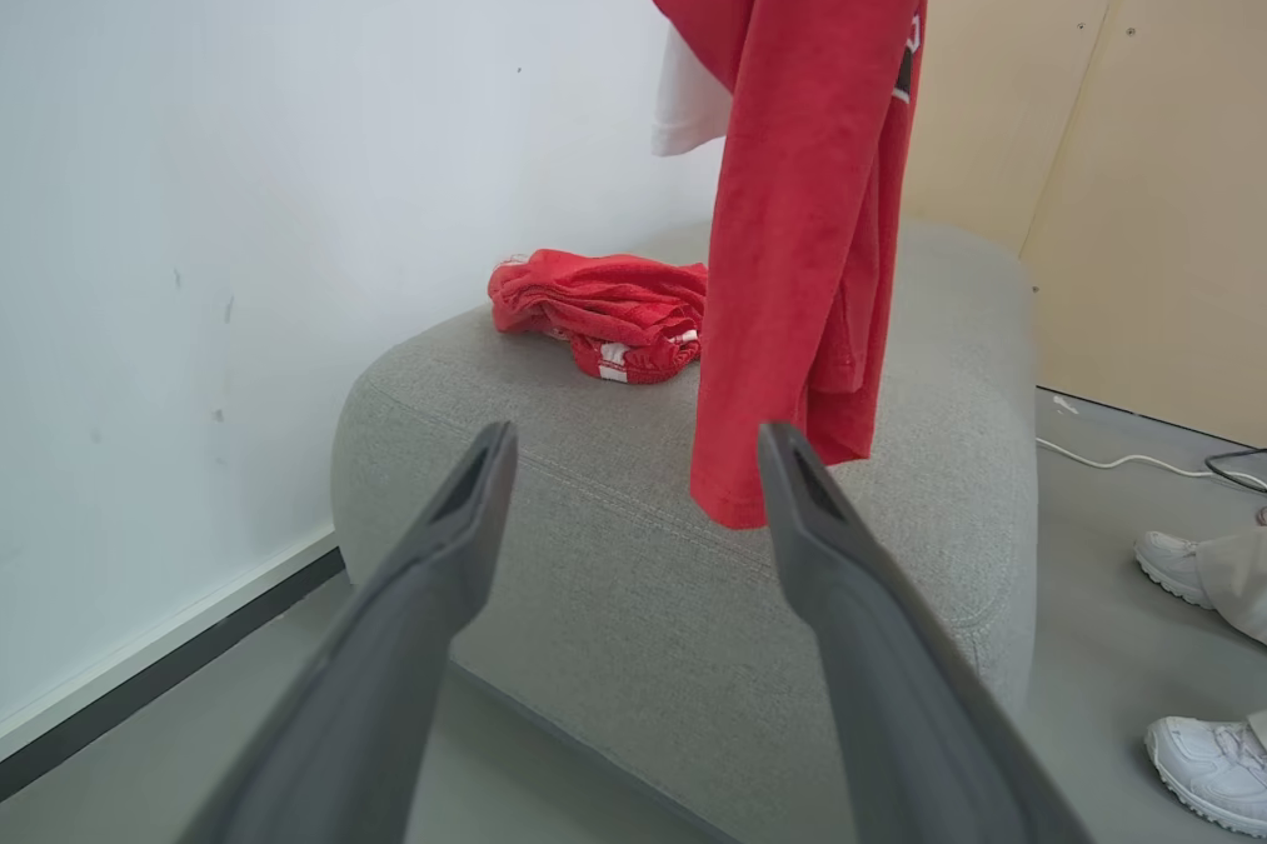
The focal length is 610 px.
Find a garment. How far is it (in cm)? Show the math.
Location: (615, 304)
Opposite edges: (586, 372), (601, 258)
Apparent size = √((601 - 586)² + (372 - 258)²) = 115 px
Physical size ≈ 9.2 cm
Depth = focal length · physical size / apparent size = 610 · 9.2 / 115 = 48.8 cm
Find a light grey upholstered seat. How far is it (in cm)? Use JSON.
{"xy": [638, 639], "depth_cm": 41.2}
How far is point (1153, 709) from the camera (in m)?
0.691
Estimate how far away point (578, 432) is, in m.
0.448
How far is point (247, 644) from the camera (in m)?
0.633
